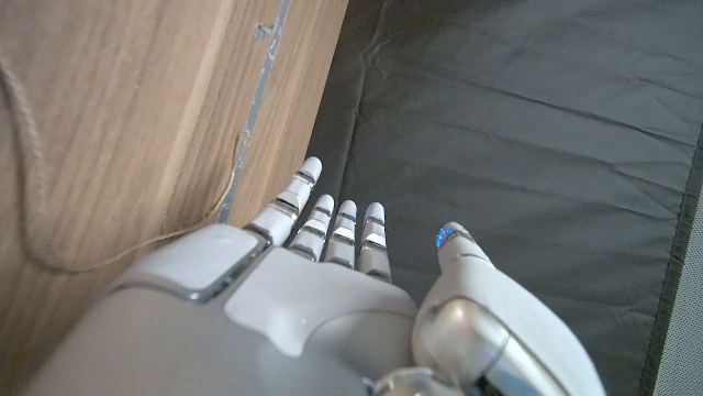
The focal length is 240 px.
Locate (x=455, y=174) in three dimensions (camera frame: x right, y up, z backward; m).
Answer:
(0.211, 0.063, -0.515)

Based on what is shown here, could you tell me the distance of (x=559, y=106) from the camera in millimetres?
527

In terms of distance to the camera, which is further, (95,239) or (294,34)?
(294,34)

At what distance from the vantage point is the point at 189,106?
0.501 ft

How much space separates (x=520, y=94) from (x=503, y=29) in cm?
13.4

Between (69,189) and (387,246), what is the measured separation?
0.46 metres

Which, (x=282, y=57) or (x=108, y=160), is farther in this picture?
(x=282, y=57)

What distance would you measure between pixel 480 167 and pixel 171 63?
1.741 feet

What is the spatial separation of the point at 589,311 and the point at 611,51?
0.53m

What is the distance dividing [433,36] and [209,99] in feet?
1.68

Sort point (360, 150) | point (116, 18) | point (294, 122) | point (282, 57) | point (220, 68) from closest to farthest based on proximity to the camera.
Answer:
1. point (116, 18)
2. point (220, 68)
3. point (282, 57)
4. point (294, 122)
5. point (360, 150)

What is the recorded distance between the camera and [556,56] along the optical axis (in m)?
0.53

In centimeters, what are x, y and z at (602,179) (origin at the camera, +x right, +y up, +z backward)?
(53.9, 5.4, -53.3)

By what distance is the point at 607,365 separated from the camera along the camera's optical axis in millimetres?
541

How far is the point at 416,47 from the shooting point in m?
0.52

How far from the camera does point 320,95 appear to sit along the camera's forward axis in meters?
0.48

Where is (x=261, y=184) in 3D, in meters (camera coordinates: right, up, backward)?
(-0.117, 0.026, -0.306)

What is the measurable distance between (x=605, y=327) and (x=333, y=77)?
2.554 feet

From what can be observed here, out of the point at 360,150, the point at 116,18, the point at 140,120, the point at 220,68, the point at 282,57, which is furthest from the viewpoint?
the point at 360,150

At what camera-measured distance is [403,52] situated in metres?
0.52

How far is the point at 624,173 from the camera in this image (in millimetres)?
536

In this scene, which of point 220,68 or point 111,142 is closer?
point 111,142

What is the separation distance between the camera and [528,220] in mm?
525
